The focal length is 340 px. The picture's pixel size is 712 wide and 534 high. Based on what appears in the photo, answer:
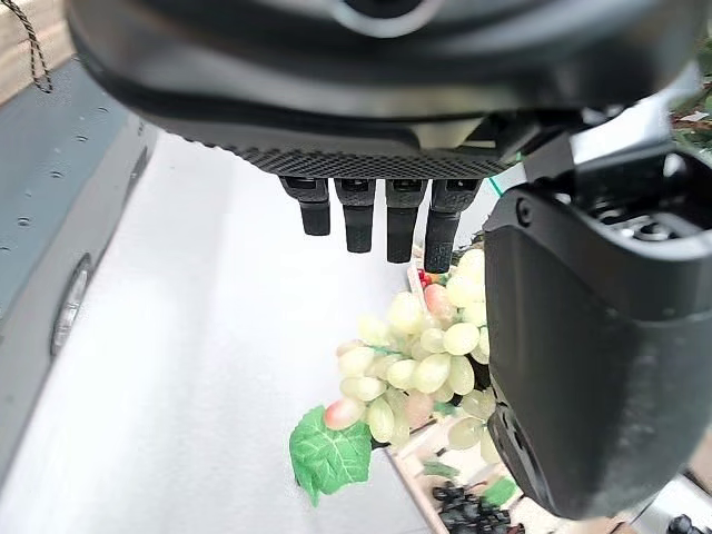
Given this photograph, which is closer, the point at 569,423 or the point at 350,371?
the point at 569,423

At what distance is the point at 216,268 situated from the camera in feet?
3.326

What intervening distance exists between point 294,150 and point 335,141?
0.47 inches

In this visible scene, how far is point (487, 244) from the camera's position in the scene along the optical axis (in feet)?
0.268

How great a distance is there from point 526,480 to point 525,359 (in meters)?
0.041

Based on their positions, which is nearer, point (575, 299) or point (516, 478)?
point (575, 299)

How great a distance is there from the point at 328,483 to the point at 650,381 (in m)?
0.216

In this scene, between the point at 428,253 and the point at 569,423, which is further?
the point at 428,253

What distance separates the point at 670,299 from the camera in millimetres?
48

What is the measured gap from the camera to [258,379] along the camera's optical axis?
0.887 metres

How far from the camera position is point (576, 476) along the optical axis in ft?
0.231

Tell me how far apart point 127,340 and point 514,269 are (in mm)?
925

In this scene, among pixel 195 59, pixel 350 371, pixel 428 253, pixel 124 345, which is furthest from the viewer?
pixel 124 345

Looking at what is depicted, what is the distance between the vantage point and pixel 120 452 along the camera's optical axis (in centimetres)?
64.9

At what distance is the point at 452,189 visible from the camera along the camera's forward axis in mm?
121

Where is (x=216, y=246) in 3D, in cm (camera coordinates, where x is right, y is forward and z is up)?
(-48.9, 106.0, 10.5)

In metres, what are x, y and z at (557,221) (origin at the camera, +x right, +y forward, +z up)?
(0.031, 0.058, 0.010)

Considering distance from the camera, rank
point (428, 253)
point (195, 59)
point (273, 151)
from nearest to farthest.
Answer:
1. point (195, 59)
2. point (273, 151)
3. point (428, 253)

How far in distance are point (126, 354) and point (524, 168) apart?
0.920m

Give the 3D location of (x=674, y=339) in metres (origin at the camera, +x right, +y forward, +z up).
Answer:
(0.045, 0.051, -0.009)

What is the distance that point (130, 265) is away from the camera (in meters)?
0.874

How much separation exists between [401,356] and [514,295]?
0.536 feet

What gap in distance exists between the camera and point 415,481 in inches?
19.90
